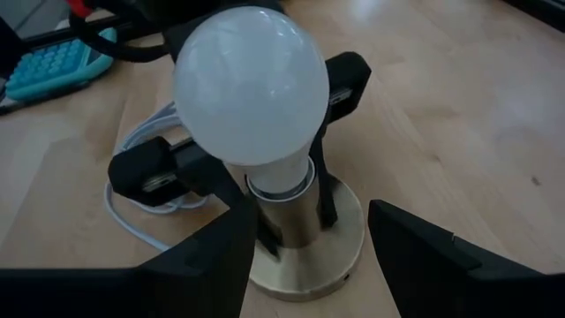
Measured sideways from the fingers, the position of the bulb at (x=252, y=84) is 0.8 in to the left.
